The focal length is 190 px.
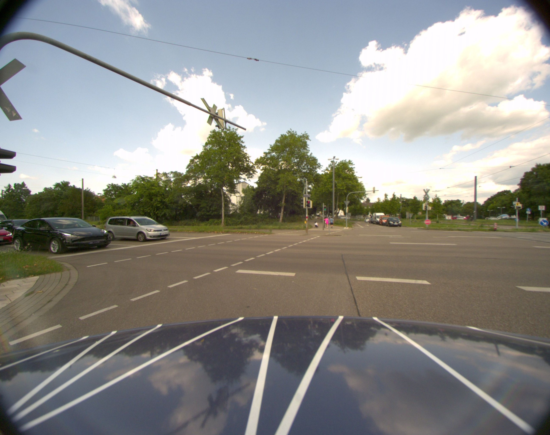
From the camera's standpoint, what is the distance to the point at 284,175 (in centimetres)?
2768

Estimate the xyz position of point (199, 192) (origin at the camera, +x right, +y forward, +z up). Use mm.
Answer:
(-13742, 34532, 4829)

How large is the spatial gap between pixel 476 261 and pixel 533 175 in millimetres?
53866

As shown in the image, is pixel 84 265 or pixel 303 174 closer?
pixel 84 265

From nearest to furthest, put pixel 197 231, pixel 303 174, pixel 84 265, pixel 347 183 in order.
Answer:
pixel 84 265, pixel 197 231, pixel 303 174, pixel 347 183

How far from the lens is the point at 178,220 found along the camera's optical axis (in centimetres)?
3674

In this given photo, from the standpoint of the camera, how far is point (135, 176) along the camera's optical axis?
104 ft

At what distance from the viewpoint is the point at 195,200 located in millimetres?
30430

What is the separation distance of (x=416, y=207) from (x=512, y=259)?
5590cm

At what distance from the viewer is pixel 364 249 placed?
9.29m

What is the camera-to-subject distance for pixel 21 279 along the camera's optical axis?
5.27m

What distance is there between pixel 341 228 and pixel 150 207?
30.0 m

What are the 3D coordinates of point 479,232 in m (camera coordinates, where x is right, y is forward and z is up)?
(19.57, 18.58, -1.26)

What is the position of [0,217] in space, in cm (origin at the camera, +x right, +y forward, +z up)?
(-2940, 2063, 26)

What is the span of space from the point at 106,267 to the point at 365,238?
14.2 m

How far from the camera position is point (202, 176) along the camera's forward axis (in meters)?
34.2

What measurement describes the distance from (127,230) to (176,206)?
2145 cm

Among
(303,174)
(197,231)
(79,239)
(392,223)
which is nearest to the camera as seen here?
(79,239)

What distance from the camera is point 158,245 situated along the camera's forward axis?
11531 mm

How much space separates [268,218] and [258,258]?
2683 centimetres

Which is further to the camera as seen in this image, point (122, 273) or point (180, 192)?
point (180, 192)

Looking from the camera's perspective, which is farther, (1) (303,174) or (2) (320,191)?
(2) (320,191)

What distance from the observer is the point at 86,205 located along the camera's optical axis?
160 feet
